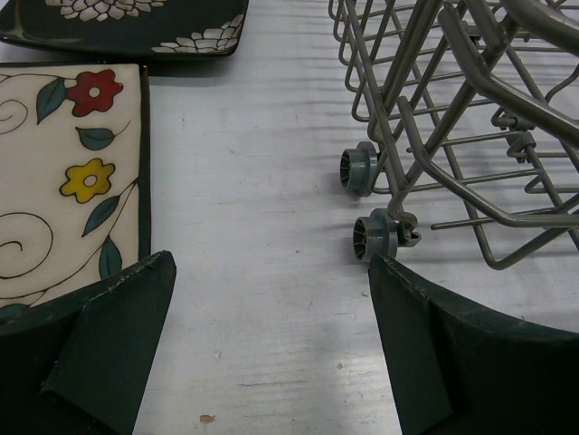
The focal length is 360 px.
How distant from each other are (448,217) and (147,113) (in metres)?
0.222

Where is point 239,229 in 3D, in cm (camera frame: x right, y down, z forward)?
(-2.7, 0.6, 22.4)

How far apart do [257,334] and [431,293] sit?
11.8 centimetres

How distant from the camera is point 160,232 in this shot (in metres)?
0.219

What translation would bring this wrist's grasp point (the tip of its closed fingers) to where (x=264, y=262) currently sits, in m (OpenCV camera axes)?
(-0.006, 0.008, 0.065)

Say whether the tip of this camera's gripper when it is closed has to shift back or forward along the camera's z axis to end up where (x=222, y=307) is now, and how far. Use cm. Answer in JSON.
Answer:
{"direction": "forward", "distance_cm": 4.8}

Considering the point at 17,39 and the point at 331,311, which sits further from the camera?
the point at 17,39

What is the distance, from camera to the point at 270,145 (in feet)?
0.861

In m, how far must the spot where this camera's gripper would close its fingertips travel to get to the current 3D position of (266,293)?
0.060

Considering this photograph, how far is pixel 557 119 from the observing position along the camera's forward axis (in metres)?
0.095

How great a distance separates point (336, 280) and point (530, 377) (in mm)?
160

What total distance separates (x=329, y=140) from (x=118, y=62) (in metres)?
0.179

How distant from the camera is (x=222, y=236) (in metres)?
0.220

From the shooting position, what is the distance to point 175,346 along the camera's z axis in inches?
7.31

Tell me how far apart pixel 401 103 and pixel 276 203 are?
0.368ft

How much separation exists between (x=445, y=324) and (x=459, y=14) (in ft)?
0.322

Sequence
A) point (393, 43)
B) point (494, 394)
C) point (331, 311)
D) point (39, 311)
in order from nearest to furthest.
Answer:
point (494, 394), point (39, 311), point (331, 311), point (393, 43)

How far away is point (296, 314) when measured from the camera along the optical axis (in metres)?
0.200

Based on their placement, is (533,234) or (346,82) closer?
(533,234)

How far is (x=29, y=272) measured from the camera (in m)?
0.191

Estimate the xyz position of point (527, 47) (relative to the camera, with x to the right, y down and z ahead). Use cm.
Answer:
(22.8, -16.1, 32.6)

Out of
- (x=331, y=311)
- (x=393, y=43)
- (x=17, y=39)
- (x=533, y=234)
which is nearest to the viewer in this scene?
(x=331, y=311)

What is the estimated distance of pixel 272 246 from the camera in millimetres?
220

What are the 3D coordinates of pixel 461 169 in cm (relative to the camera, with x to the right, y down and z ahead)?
(13.6, -3.9, 26.9)

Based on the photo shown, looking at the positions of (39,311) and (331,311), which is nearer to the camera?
(39,311)

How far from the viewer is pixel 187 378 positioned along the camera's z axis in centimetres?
17.8

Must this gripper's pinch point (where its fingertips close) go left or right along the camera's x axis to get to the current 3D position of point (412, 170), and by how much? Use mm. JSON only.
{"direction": "right", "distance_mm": 60}
